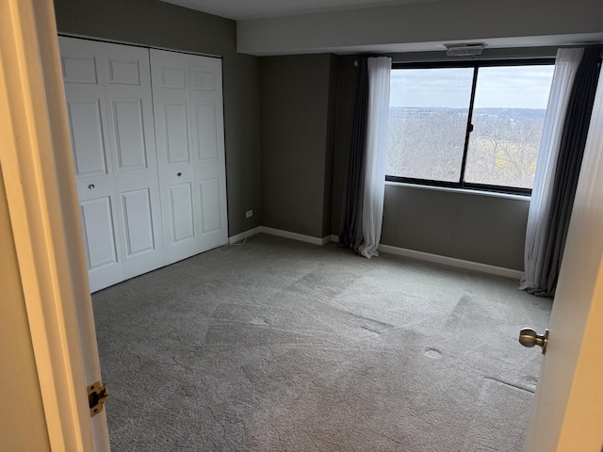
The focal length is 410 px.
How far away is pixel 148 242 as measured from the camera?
3.89 m

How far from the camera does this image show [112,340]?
279 cm

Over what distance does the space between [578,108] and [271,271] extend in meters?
3.01

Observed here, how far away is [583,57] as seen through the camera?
321 cm

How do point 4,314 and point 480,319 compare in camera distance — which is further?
point 480,319

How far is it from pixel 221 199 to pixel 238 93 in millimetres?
1197

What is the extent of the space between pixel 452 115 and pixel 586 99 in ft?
3.64

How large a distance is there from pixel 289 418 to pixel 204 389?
54 centimetres

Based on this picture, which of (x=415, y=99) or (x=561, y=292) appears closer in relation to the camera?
(x=561, y=292)

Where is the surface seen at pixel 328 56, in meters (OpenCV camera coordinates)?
(0.28, -1.80, 4.30)

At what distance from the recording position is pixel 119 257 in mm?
3641

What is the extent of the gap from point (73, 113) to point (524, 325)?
381 cm

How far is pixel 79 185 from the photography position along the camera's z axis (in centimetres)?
322

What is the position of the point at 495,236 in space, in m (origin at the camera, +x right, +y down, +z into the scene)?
(1.90, 0.11, 3.99)

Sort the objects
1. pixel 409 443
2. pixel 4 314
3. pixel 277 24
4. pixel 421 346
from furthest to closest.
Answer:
1. pixel 277 24
2. pixel 421 346
3. pixel 409 443
4. pixel 4 314

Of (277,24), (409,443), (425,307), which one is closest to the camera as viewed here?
(409,443)

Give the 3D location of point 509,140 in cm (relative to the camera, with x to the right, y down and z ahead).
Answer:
(196, -80, 382)

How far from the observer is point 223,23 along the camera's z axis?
4148 millimetres

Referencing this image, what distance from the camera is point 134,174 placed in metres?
3.63

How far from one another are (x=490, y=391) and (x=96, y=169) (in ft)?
10.7

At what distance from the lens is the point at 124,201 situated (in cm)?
360

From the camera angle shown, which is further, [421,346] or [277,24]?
[277,24]

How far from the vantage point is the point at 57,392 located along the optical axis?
742mm
